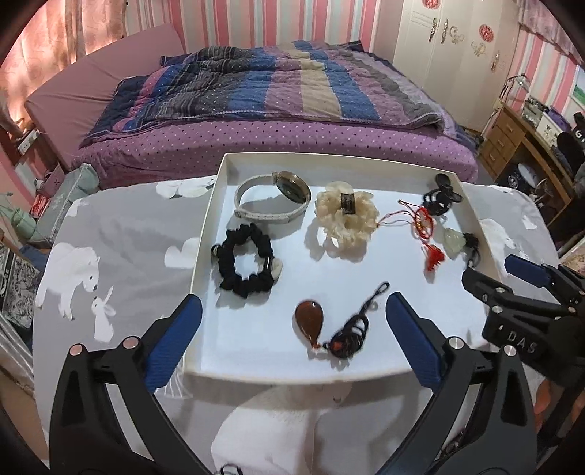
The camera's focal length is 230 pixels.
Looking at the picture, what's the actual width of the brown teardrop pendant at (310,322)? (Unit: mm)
24 mm
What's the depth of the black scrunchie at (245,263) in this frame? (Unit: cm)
21.4 cm
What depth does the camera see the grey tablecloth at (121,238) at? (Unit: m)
0.220 m
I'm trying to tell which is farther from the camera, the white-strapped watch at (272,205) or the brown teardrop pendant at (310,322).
the white-strapped watch
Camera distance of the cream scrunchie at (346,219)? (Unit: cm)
23.5 cm
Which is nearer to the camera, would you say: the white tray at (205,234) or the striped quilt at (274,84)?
the white tray
